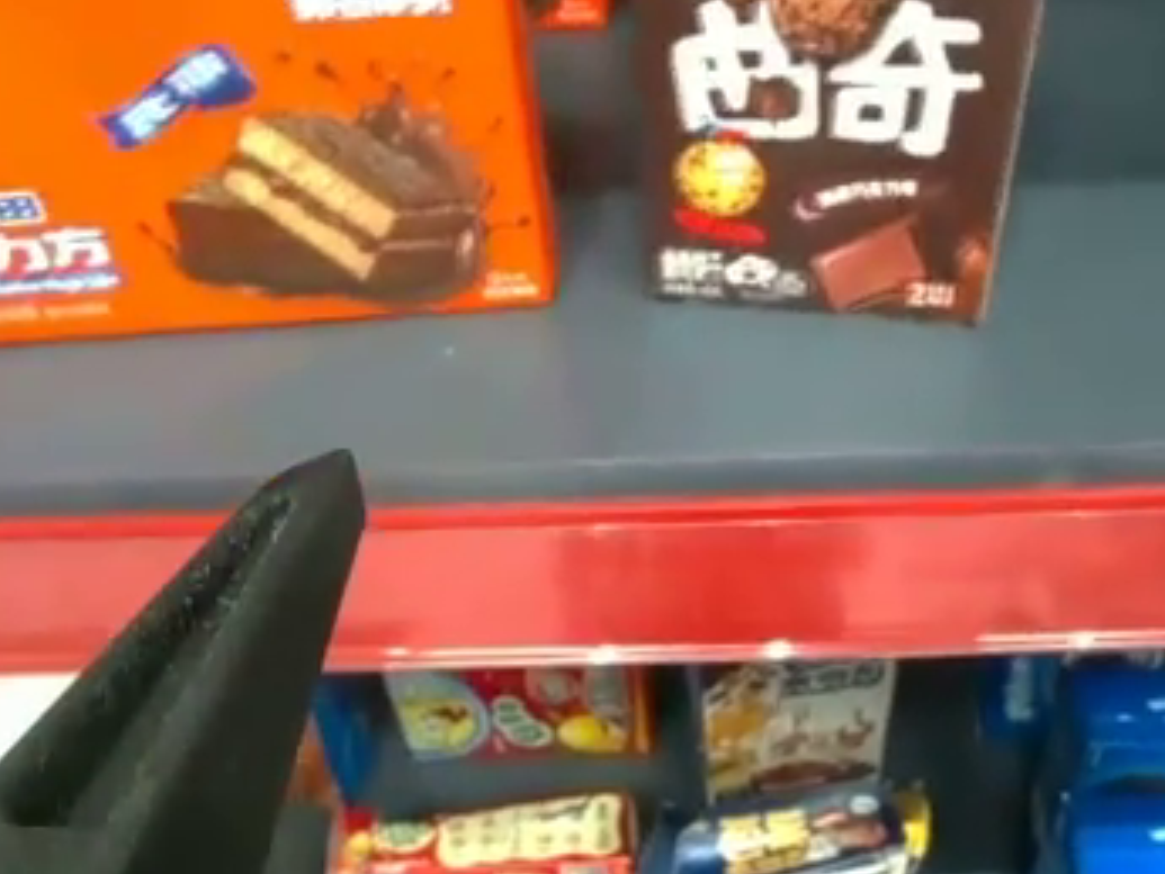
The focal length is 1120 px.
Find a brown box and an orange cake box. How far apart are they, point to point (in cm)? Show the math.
Brown box: at (832, 55), depth: about 24.9 cm
Orange cake box: at (130, 133), depth: about 26.0 cm
Offset across the image: about 16.2 cm
Depth offset = 26.0 - 24.9 = 1.1 cm
Straight-line distance = sqrt(offset across the image^2 + depth offset^2) = sqrt(16.2^2 + 1.1^2) = 16.2 cm
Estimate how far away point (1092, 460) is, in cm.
26.2
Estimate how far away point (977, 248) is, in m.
0.279
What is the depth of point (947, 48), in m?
0.244
